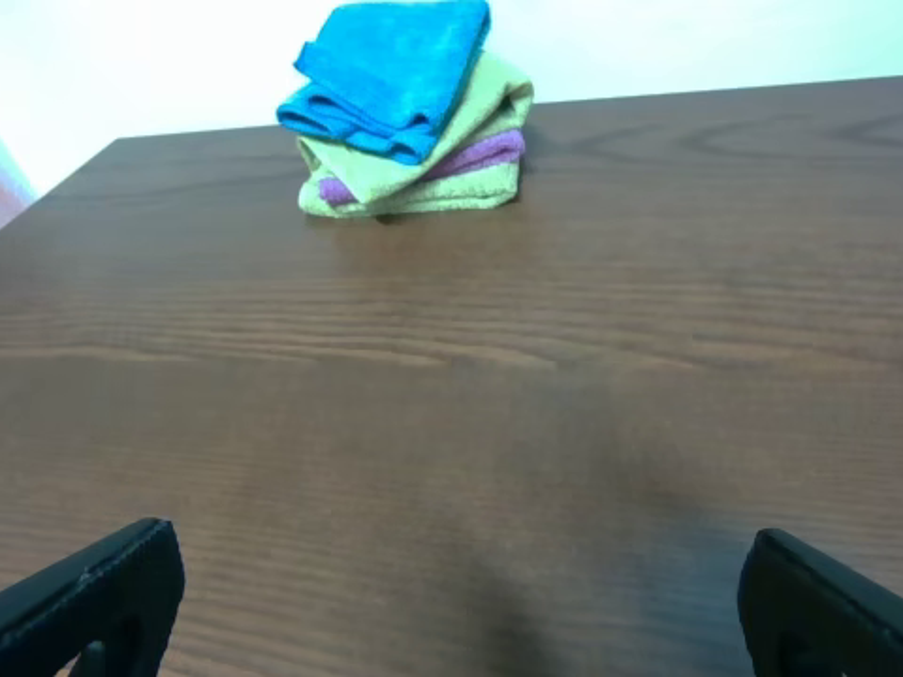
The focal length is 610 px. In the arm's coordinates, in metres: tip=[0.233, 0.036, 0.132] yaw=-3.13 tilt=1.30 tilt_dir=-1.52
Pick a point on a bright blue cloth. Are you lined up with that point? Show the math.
Bright blue cloth: at (386, 62)
Spot straight below the gripper: below the picture
Gap right in the picture: about -0.057 m
Gap up in the picture: about 0.402 m
Picture right, in the arm's axes = (cos(yaw), sin(yaw)) = (cos(-3.13), sin(-3.13)) = (-1.000, -0.012)
Picture up, in the arm's axes = (-sin(yaw), cos(yaw)) = (0.012, -1.000)
Move = gap right * picture right + gap up * picture up = -0.057 * (-1.000, -0.012) + 0.402 * (0.012, -1.000) = (0.062, -0.401) m
Target = tip + move = (0.233, 0.036) + (0.062, -0.401) = (0.295, -0.365) m
Distance to move = sqrt(0.062^2 + (-0.401)^2) = 0.406 m
Lined up (within 0.02 m)? 0.406 >= 0.02, so no
